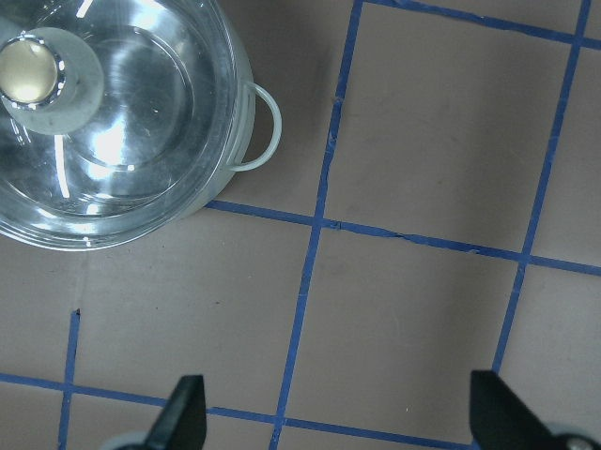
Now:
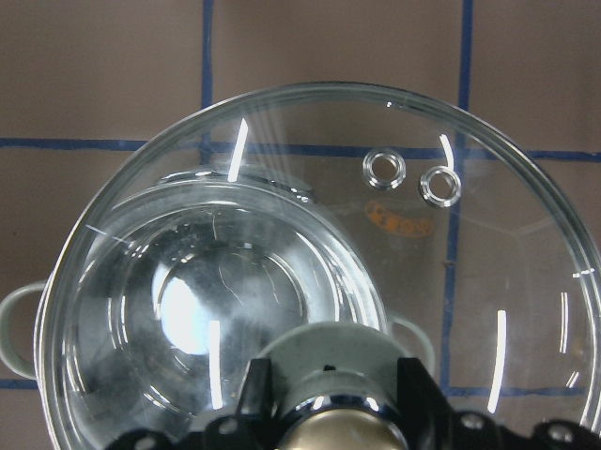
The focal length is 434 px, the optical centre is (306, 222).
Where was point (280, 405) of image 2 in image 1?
moved
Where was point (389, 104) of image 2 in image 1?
out of view
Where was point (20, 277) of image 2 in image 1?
out of view
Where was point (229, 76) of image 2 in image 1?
out of view
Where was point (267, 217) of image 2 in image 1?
out of view
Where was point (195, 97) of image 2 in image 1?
out of view
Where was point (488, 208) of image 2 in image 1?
[377, 50]
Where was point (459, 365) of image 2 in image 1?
[333, 199]
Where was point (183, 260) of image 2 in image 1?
out of view
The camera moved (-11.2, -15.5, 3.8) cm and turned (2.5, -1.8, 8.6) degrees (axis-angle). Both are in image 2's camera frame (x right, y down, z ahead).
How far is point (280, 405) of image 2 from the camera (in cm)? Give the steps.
Same point in image 1: it moved, so can't triangulate
Depth by eye ≈ 14.4 cm
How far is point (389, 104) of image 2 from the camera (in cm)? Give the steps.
Same point in image 1: out of view, so can't triangulate
Depth by eye ≈ 20.7 cm
